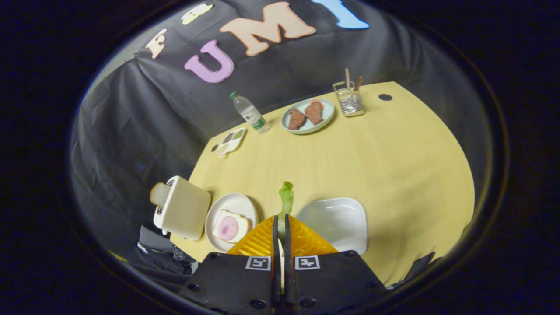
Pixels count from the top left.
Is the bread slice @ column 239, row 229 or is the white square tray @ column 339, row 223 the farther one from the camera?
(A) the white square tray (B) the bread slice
(B) the bread slice
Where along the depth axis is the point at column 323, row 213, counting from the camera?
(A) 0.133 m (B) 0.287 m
(B) 0.287 m
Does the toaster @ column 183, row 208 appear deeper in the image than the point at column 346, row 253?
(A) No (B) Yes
(B) Yes
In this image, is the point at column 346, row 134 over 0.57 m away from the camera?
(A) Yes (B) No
(B) No
